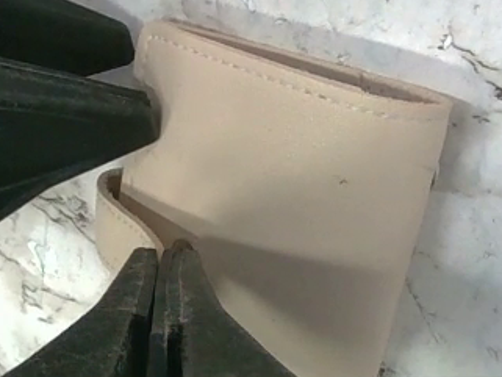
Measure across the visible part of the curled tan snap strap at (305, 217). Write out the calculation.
Actual span ~ 7.1 cm
Opposite edges: (125, 168), (413, 247)
Apparent span = sqrt((413 - 125)**2 + (247 - 168)**2) = 299 px
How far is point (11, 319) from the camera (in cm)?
25.3
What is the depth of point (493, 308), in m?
0.144
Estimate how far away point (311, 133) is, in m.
0.138
